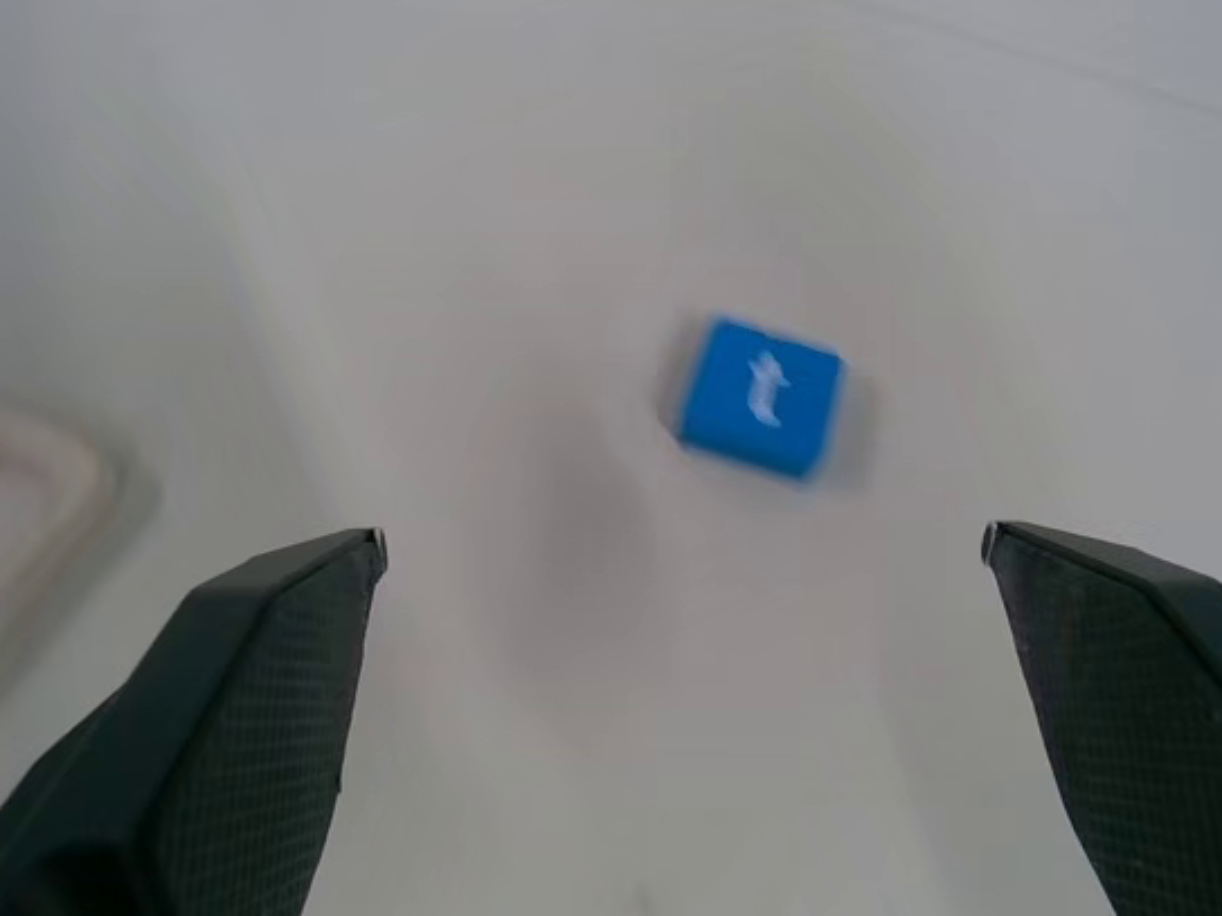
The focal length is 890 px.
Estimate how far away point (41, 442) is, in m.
0.18
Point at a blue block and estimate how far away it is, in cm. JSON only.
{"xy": [759, 406], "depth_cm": 19.6}
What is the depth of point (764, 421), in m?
0.19
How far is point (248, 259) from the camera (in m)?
0.21
